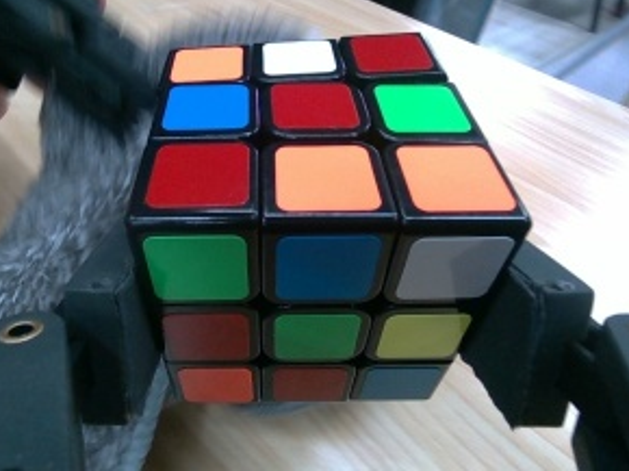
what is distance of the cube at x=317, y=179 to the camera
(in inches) 3
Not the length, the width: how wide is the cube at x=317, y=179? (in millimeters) 55
